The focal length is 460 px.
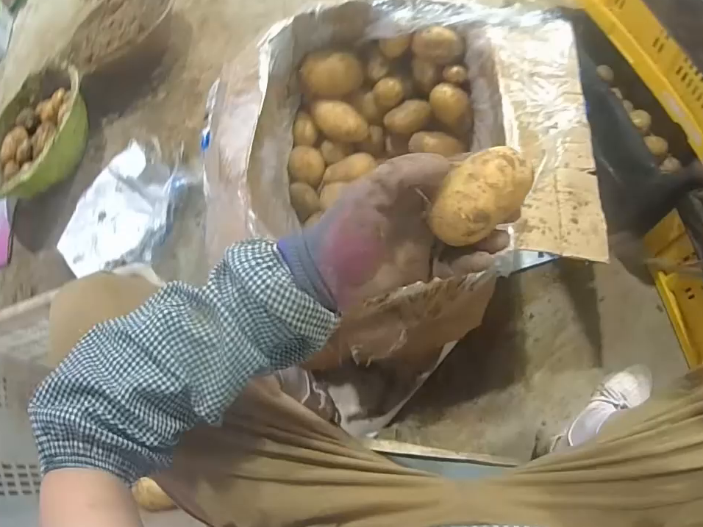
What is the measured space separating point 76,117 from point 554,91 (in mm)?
1117

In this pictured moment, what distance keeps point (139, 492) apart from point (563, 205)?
2.767ft

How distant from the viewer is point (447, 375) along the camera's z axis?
761 millimetres

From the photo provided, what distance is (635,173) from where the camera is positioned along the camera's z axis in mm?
600

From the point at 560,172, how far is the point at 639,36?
340 millimetres

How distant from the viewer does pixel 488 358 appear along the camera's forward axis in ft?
2.50

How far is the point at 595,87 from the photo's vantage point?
663 millimetres

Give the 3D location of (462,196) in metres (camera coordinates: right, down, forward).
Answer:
(0.074, -0.045, 0.295)

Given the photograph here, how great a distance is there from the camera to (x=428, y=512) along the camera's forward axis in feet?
1.23

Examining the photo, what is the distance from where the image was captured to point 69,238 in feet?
3.02

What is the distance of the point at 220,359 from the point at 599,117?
701mm

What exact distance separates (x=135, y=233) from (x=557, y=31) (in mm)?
924

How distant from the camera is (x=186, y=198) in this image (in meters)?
0.92

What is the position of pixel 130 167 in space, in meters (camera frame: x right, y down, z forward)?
(-0.504, -0.197, 0.906)

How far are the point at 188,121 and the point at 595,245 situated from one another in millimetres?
942

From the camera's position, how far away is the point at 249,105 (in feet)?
2.13

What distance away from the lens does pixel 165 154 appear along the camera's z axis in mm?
966

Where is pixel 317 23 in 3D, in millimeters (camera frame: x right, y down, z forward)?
(-81, -415, 721)
